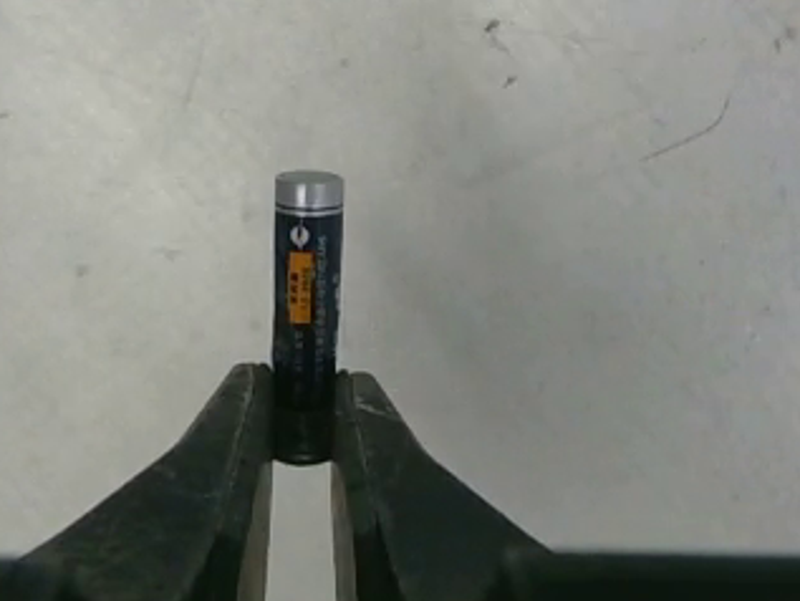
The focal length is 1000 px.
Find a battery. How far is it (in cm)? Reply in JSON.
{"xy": [306, 193], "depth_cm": 13.5}
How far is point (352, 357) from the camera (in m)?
0.217
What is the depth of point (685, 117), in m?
0.198
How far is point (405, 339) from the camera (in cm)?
21.5
